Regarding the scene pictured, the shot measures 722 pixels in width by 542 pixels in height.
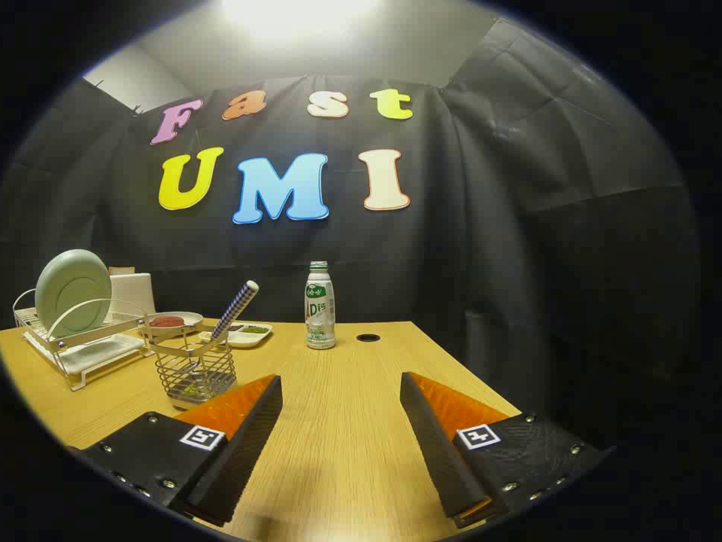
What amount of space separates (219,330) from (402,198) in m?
0.787

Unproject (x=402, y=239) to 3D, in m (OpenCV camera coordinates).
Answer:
(0.147, -0.126, 0.850)

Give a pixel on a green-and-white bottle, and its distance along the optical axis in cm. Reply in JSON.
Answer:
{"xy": [320, 306], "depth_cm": 48.2}

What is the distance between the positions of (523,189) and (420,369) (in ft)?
2.154

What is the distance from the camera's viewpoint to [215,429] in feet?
0.220

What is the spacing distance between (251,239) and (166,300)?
1.478ft

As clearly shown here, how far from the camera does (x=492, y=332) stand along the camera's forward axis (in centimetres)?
68.8

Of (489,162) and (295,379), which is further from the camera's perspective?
(489,162)

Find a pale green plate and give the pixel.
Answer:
(73, 291)

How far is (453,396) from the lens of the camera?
0.108m

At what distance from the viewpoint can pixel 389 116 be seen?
87.9 cm

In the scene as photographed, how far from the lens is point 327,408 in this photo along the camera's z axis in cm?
24.0

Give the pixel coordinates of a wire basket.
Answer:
(195,371)

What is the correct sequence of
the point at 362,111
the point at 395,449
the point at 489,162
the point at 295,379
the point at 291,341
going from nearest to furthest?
the point at 395,449 → the point at 295,379 → the point at 291,341 → the point at 489,162 → the point at 362,111

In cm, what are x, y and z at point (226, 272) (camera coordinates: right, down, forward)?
(-47.2, 0.4, 78.0)

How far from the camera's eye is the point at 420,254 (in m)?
0.845

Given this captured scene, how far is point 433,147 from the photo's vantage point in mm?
857

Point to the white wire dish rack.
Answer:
(84, 342)

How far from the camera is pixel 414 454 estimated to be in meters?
0.158

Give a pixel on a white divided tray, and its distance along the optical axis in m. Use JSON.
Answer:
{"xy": [242, 332], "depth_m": 0.519}

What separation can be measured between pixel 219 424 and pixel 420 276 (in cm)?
82.0

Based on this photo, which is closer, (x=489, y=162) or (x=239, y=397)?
(x=239, y=397)
